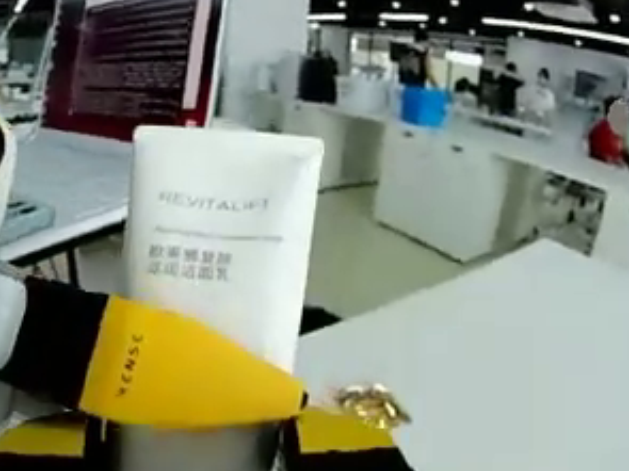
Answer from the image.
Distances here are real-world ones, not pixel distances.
Straight-line distance, the spot at (114, 145) to the spot at (201, 399): 456 mm.
Along the camera's viewing axis, the spot at (542, 331) is 604 mm out.
Of the spot at (62, 226) and the spot at (114, 145), the camera is closer to the spot at (62, 226).
The camera sees the spot at (158, 186) at a depth of 99 mm.
The range from the camera to the spot at (295, 282) is 109 mm.
The 3D distance between the spot at (542, 331) and the spot at (295, 282) comes to 621 mm.
Relative to the camera, the spot at (214, 244) sits at a depth of 101 mm.
The camera sees the spot at (201, 399) at a depth of 86 mm.
